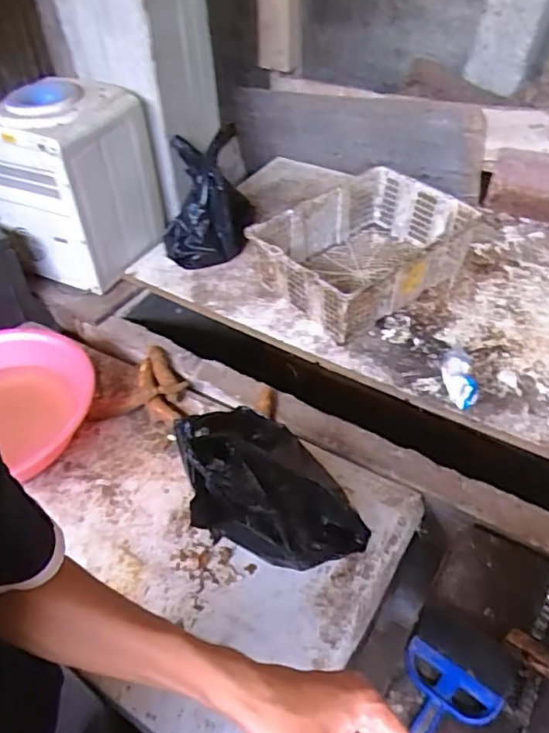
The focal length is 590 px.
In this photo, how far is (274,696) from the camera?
392mm

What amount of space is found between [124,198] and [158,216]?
0.304ft

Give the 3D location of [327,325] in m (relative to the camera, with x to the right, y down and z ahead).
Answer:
(0.115, -0.090, 1.276)

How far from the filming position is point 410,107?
152.6cm

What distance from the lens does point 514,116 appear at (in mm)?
1490

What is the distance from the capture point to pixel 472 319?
1328 mm

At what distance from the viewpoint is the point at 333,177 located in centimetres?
170.2

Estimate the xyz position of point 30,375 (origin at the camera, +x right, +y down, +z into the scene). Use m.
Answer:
(-0.518, 0.018, 1.237)

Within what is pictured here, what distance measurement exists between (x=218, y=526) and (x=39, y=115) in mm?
991

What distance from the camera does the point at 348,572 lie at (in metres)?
0.96

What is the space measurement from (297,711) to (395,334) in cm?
99.3

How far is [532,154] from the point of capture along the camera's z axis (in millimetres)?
1525

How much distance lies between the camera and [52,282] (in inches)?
57.19

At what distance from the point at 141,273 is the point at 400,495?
0.82 metres

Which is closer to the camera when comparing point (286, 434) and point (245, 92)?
point (286, 434)

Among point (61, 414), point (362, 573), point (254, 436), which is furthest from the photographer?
point (61, 414)

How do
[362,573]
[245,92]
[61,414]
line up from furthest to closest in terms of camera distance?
[245,92] > [61,414] > [362,573]

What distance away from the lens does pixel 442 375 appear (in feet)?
3.94

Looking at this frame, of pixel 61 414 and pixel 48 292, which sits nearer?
pixel 61 414

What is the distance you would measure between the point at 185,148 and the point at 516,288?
87.9 centimetres

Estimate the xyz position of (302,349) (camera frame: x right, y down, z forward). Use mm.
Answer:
(60, -38, 1286)

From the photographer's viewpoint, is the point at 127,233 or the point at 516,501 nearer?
the point at 516,501

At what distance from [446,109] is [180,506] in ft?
3.86
